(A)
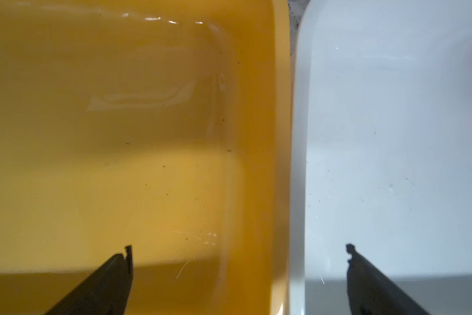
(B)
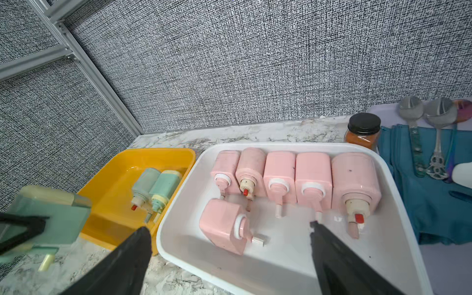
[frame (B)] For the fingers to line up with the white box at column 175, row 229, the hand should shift 10.9 centimetres left.
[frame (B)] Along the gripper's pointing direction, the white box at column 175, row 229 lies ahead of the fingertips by 15.9 centimetres.
